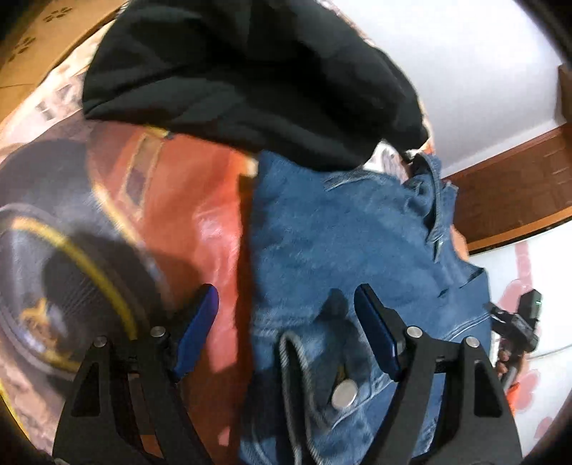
Operator: From this vantage point, how far off is the crumpled black garment at [250, 72] (cm)?
Robot: 9.7
Operator: the surface at [425, 341] further than 4 cm from cam
Answer yes or no.
Robot: yes
Operator: What's the length of the vector from the surface at [411, 338] to the crumpled black garment at [250, 72] (cm)?
Robot: 14.8
Operator: I'd like the distance from the camera to the surface at [258, 206]. [cm]
Robot: 12.0
Operator: How much depth separates the surface at [280, 44] from the surface at [411, 277] (cm)?
Robot: 9.6
Operator: How far away does the surface at [155, 265] sit from the point where this was shot (cm)?
Robot: 8.8
Operator: Checking: how far is the surface at [411, 338] from my camera right now (cm)?
Robot: 6.6
Operator: Report the point-to-point distance between the surface at [155, 265] and the surface at [425, 341]. [cm]
Robot: 11.8
